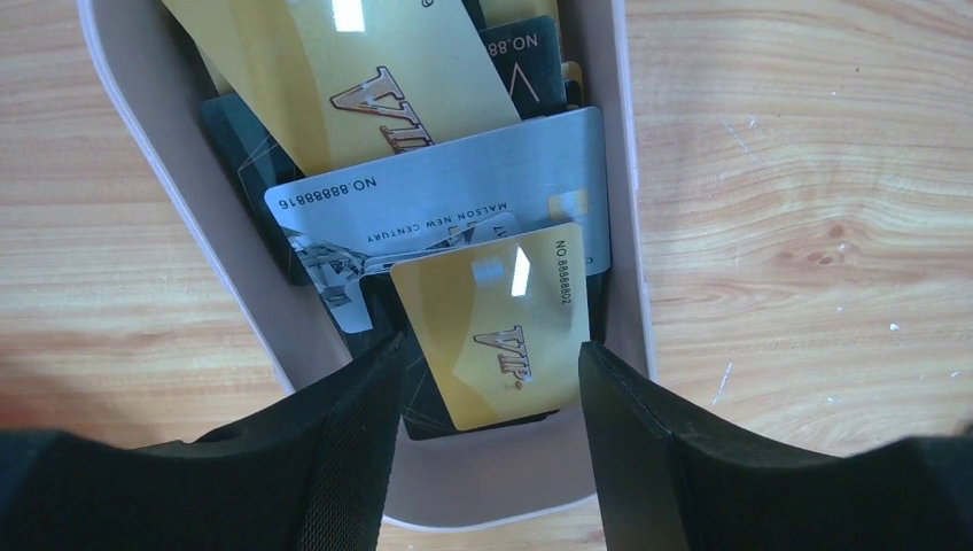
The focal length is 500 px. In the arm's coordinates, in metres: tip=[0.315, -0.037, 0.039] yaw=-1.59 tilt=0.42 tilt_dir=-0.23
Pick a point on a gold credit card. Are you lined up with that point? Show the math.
Gold credit card: pixel (495, 295)
Where the gripper would land: (491, 329)
Gap right in the picture ≈ 0.001 m
Gap up in the picture ≈ 0.013 m
Picture right, in the arm's axes = (cos(yaw), sin(yaw)) = (cos(-1.59), sin(-1.59)) = (-0.019, -1.000)
Picture up, in the arm's axes = (-sin(yaw), cos(yaw)) = (1.000, -0.019)
Move = gap right × picture right + gap up × picture up = 0.001 × (-0.019, -1.000) + 0.013 × (1.000, -0.019) = (0.013, -0.001) m
New position = tip + move = (0.315, -0.037) + (0.013, -0.001) = (0.328, -0.038) m
Distance to move = √(0.013² + (-0.001)²) = 0.013 m
Lined up (within 0.02 m)? 0.013 < 0.02, so yes
